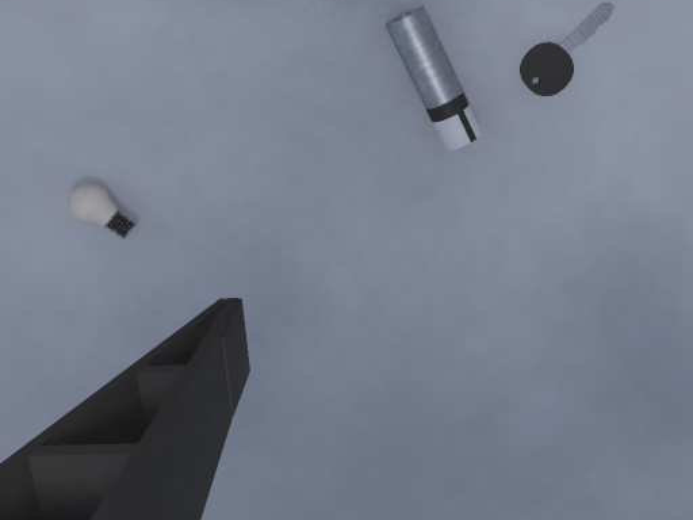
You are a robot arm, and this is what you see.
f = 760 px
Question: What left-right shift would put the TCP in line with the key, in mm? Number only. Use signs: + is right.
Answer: 59

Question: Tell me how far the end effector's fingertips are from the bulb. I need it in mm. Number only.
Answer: 297

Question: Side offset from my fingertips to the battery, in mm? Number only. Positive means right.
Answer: -4

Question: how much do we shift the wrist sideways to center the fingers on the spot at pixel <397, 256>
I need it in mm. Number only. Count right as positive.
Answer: -24

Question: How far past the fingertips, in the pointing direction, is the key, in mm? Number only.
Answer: 252

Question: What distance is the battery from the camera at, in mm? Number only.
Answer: 368

